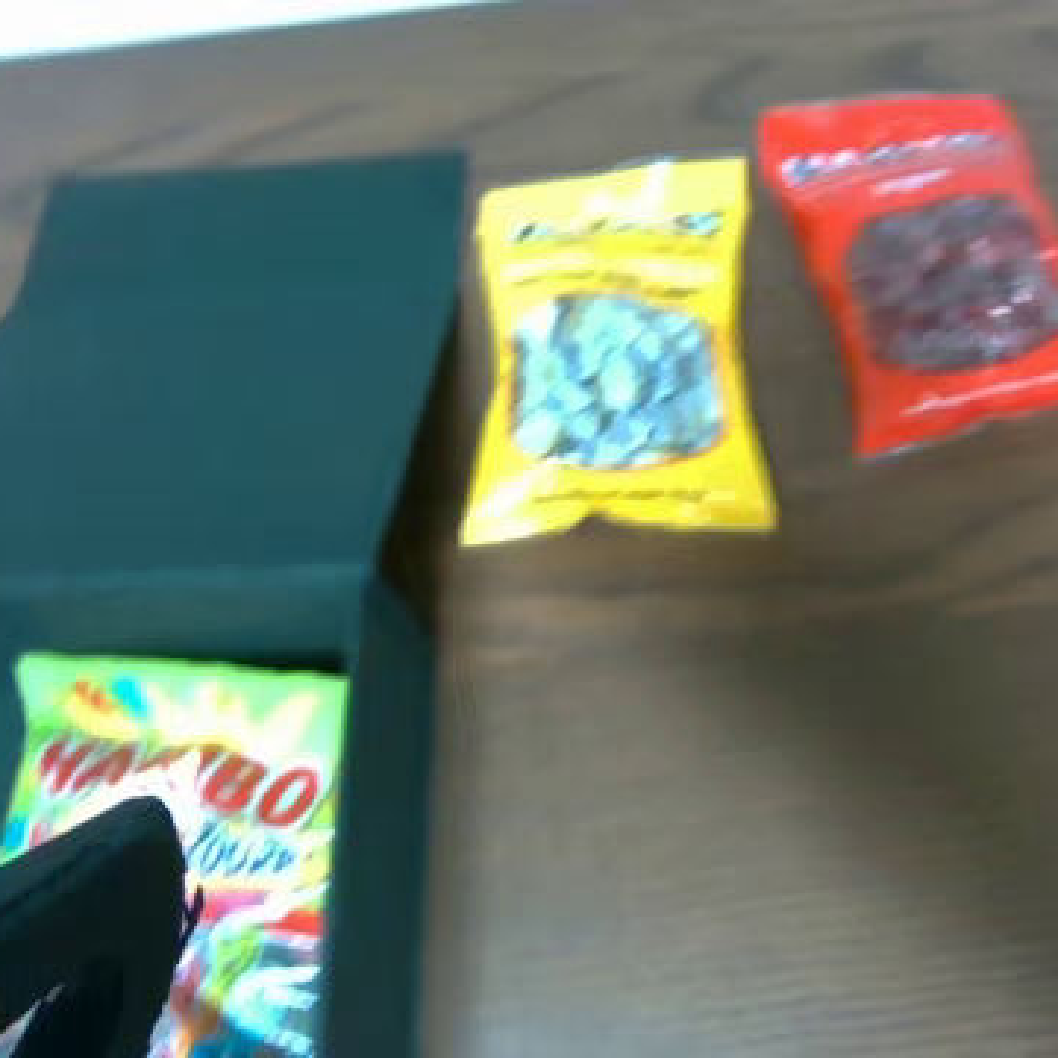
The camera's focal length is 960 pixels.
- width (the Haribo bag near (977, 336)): 96 mm.
